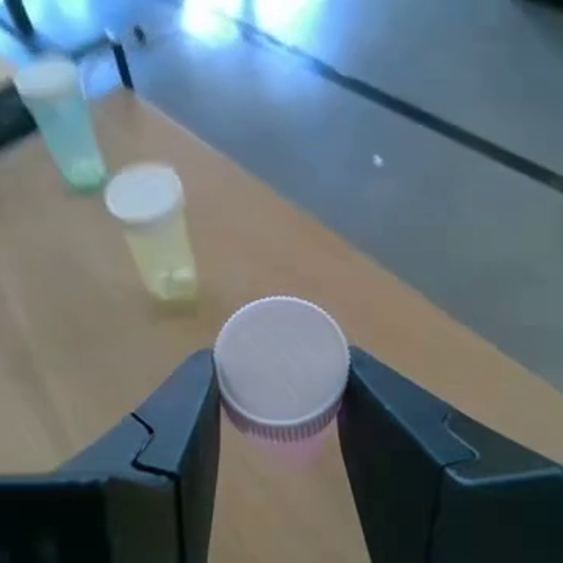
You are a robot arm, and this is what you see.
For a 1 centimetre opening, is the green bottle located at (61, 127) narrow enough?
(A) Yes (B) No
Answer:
B
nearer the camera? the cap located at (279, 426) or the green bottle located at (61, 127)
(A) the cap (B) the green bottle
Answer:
A
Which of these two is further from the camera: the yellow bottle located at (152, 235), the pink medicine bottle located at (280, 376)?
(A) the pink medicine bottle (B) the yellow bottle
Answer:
B
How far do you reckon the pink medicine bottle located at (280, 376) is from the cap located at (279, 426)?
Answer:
9 millimetres.
